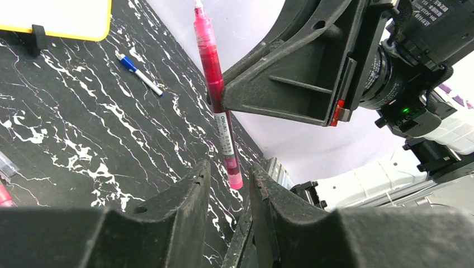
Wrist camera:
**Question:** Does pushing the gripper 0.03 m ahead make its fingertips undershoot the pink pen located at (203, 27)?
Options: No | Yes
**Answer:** Yes

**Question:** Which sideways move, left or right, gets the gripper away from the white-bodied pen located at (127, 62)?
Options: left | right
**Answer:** right

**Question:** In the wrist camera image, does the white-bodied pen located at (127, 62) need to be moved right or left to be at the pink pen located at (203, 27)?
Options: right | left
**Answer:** right

